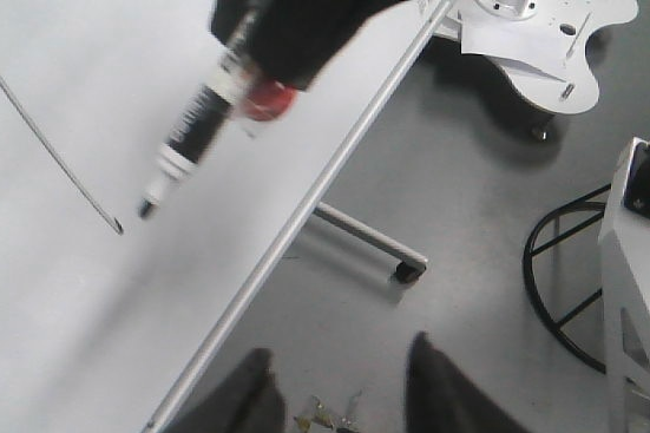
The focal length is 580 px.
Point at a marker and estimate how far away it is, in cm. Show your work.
Location: (235, 76)
Edge pixels: (143, 219), (246, 56)
Apparent size = sqrt((246 - 143)**2 + (219 - 56)**2) = 193 px
Physical size ~ 8.0 cm
Distance from the camera = focal length * physical size / apparent size = 580 * 8.0 / 193 = 24.0 cm
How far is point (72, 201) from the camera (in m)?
0.333
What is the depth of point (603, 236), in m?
0.480
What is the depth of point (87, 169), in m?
0.337
